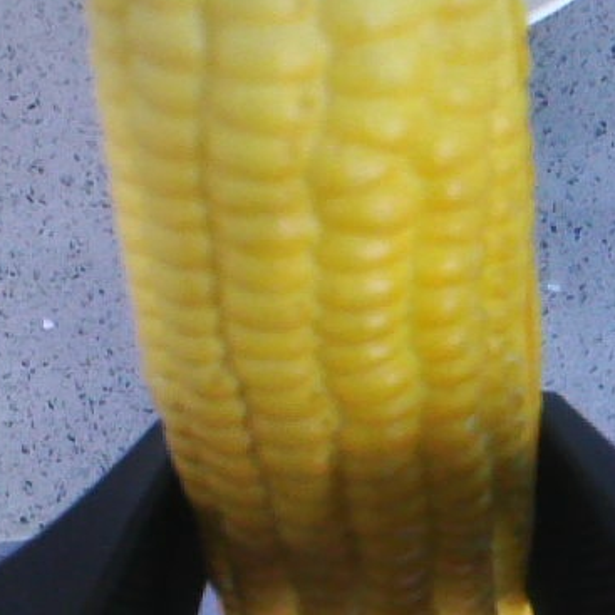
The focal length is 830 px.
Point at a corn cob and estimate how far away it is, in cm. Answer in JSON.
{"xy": [320, 262], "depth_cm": 7.9}
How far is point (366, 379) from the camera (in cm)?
8.4
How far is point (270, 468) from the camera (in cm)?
8.9
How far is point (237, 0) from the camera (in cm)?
7.0
